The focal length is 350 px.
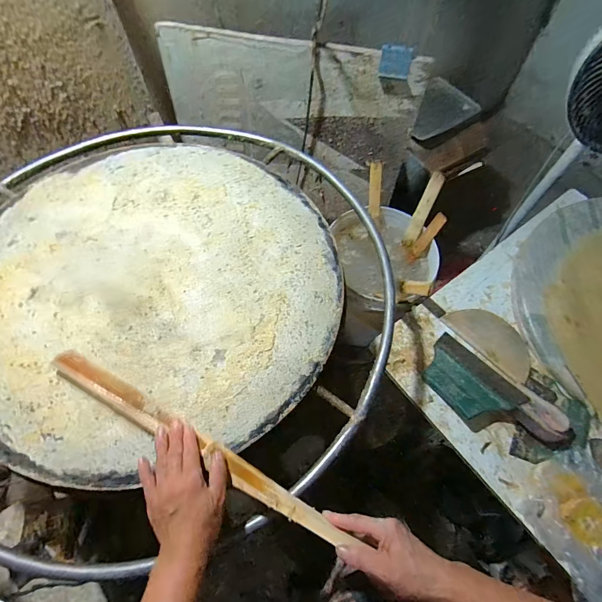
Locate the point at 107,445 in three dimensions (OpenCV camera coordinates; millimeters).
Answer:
(-262, 200, 470)

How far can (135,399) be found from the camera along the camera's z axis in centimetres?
49.6

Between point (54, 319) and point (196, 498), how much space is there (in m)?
0.366

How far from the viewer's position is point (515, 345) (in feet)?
2.459

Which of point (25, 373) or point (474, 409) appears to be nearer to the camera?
point (25, 373)

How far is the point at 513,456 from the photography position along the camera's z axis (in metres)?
0.649

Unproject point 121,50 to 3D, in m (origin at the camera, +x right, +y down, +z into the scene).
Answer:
(-0.363, -0.502, 0.764)

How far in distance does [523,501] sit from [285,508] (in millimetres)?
445

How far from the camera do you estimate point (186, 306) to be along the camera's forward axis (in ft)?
1.892

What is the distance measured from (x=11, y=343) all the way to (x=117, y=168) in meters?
0.385

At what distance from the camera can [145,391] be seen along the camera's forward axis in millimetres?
505

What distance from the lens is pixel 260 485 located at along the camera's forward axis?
0.443 m

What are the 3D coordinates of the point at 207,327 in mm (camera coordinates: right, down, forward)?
(-147, 47, 560)

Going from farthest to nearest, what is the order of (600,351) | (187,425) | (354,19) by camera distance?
(354,19)
(600,351)
(187,425)

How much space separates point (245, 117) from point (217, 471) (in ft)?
2.788

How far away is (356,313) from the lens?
83.6 centimetres

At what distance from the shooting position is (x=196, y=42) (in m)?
0.829

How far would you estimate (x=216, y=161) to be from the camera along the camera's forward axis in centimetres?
74.3

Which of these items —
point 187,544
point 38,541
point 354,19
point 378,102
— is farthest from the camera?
point 354,19

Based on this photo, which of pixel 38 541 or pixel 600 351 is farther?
pixel 600 351

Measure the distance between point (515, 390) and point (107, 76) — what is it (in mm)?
1109

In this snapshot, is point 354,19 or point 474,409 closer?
point 474,409

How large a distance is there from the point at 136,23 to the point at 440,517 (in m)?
1.596
